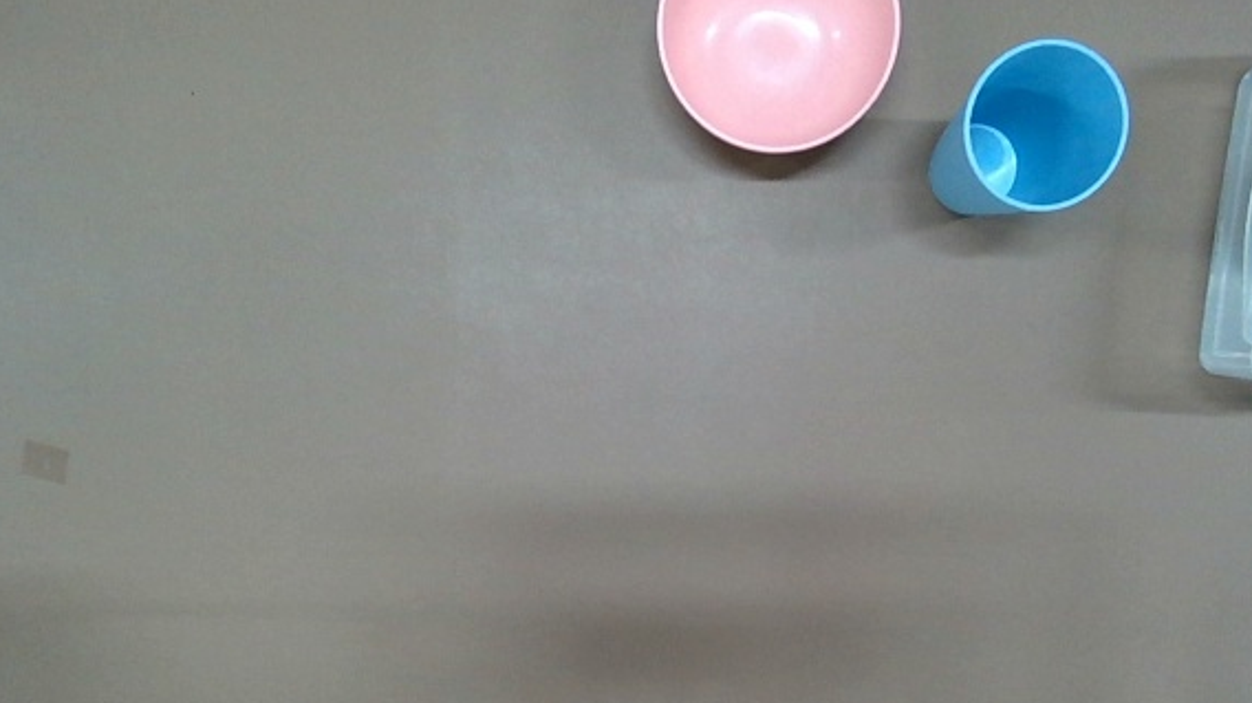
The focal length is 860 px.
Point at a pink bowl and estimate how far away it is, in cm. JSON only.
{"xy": [779, 31], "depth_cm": 50.7}
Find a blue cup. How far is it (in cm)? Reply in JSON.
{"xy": [1039, 131], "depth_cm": 49.1}
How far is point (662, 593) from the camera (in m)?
0.57
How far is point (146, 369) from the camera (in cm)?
55.6
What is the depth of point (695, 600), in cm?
57.3
